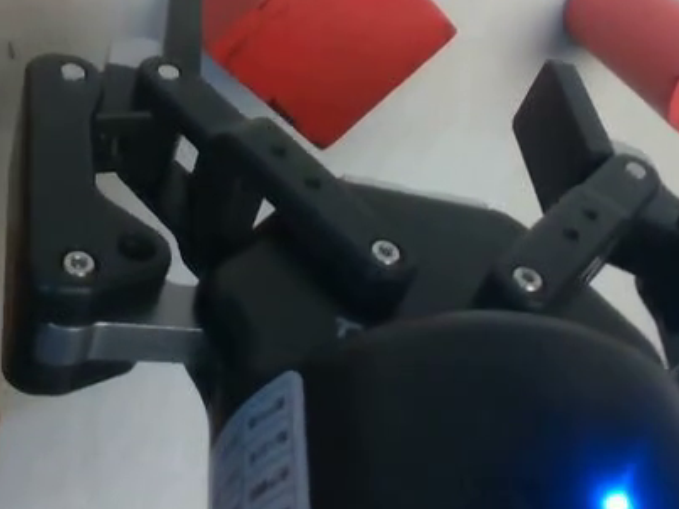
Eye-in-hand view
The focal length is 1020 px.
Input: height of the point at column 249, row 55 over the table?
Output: 2.0 inches.
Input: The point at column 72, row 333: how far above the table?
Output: 6.4 inches.
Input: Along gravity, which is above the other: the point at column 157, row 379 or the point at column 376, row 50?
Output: The point at column 376, row 50.
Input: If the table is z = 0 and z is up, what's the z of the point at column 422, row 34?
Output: 2.0 inches.
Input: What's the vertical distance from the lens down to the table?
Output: 10.7 inches.
